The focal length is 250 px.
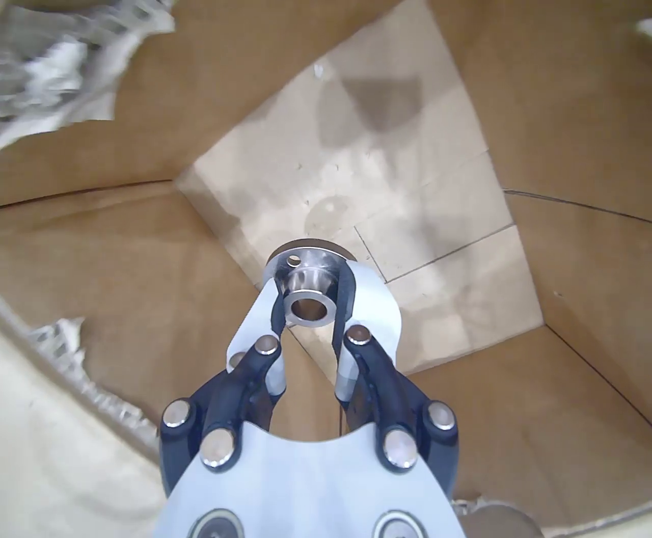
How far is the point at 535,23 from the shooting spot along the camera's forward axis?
3.72 inches

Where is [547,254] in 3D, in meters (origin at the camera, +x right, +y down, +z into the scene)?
(0.164, -0.008, 0.175)

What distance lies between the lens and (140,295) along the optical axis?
0.13 m

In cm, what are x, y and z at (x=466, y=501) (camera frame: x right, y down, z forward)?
(10.0, 16.3, 16.2)

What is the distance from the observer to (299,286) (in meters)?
0.13

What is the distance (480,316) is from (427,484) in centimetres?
22.6

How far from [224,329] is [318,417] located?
0.13 metres

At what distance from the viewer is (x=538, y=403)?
0.19m

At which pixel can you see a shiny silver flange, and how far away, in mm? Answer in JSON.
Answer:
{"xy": [308, 305], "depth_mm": 135}

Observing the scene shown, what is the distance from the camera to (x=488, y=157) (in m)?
0.19

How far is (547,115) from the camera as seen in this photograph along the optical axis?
11.6 cm

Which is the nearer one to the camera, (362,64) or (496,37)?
(496,37)

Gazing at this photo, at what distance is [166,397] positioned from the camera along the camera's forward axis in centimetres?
11.9

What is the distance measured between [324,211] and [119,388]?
0.572 feet

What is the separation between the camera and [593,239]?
0.410 feet

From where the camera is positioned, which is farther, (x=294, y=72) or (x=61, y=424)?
(x=294, y=72)

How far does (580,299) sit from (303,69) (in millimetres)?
251
